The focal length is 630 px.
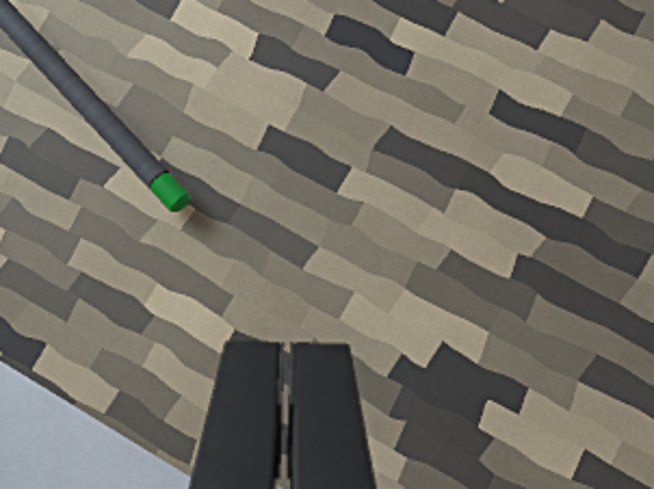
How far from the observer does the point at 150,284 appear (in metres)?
0.189

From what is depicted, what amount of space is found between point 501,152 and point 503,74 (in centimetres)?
2.5

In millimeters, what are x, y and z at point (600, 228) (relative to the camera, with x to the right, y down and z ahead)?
(79, -5, 187)

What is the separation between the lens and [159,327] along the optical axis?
0.187 metres

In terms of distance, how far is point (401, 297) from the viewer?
0.186 m

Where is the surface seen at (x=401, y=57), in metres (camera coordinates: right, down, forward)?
(0.023, -0.058, 0.196)

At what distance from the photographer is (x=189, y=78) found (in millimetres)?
197

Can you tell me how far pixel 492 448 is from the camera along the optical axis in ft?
0.587

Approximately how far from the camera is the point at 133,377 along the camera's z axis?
0.185m

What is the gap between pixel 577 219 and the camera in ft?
0.614

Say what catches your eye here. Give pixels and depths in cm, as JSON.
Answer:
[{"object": "pen", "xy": [81, 98], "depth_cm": 18.9}]

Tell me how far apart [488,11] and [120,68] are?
0.118m

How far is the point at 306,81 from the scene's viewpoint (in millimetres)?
196

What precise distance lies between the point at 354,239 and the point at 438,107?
4.8 centimetres
